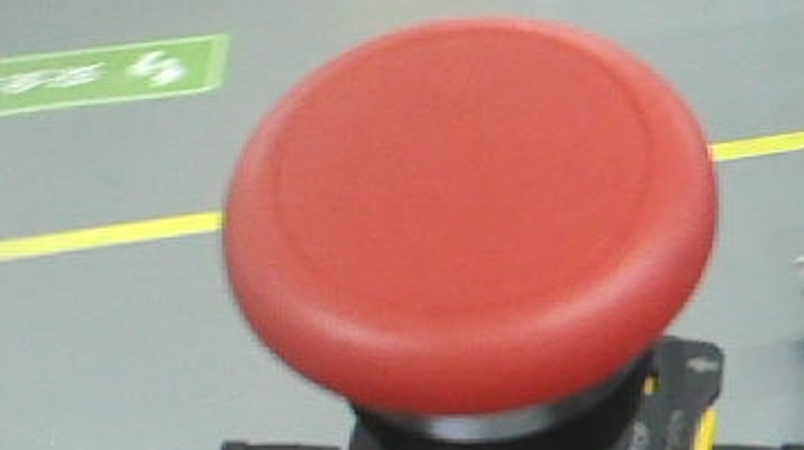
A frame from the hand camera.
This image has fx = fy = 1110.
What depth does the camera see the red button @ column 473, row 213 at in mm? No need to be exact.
approximately 97 millimetres

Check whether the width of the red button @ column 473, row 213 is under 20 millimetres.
no

